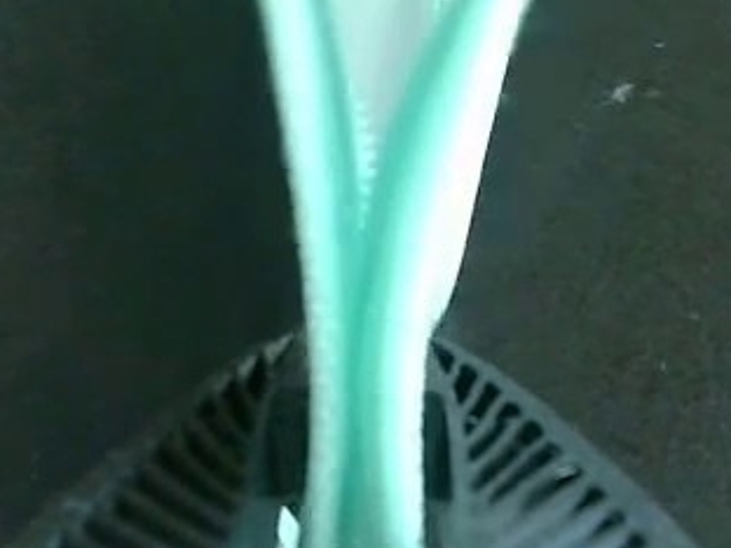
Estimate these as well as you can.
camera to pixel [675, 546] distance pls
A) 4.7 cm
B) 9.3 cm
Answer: B
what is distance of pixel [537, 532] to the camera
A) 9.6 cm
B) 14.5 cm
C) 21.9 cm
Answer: A
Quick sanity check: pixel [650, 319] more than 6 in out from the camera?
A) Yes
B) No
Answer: A
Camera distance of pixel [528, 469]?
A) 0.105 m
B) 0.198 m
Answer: A
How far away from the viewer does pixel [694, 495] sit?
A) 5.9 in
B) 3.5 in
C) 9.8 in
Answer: C
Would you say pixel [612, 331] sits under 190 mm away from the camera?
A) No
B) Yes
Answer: A
